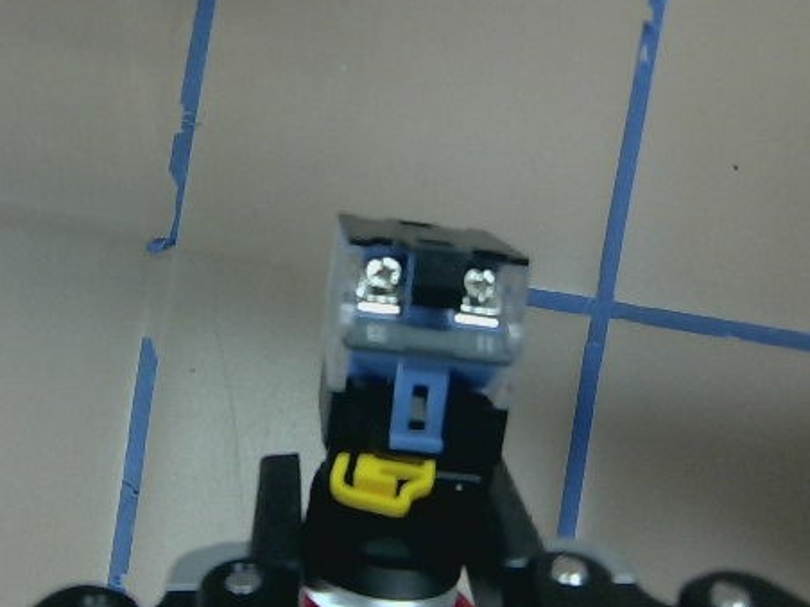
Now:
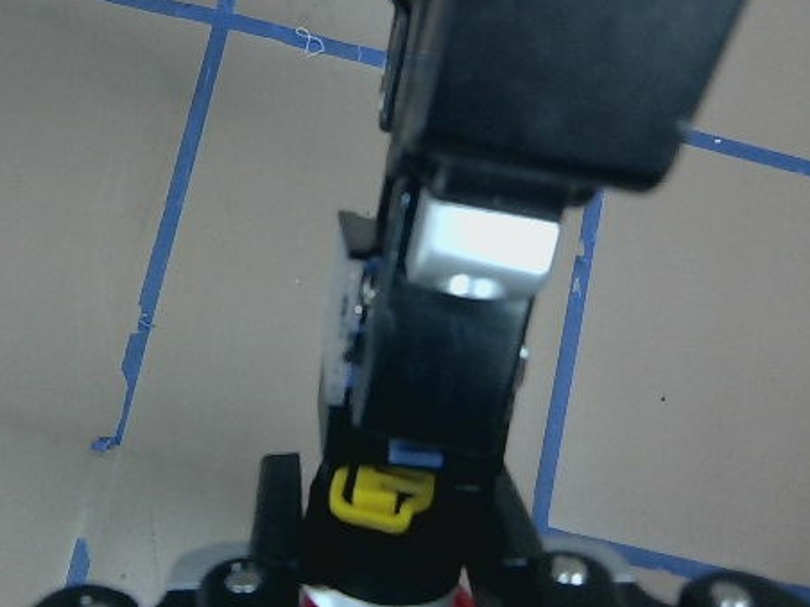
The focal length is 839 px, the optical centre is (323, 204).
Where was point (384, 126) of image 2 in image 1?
moved
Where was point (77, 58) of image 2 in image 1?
out of view
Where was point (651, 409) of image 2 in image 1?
[724, 180]
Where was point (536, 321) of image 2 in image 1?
[601, 93]
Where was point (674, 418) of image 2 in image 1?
[749, 187]
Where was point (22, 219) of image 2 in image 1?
[49, 20]
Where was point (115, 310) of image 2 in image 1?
[157, 110]
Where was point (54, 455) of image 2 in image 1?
[111, 259]
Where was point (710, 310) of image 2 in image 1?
[790, 72]
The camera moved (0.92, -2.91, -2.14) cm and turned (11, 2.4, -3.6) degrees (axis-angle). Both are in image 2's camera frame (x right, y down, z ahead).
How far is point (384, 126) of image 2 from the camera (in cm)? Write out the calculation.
In image 1: it moved, so can't triangulate
Estimated depth ~ 16.0 cm
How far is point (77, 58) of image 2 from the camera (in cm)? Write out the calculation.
In image 1: out of view, so can't triangulate
Estimated depth ~ 46.6 cm
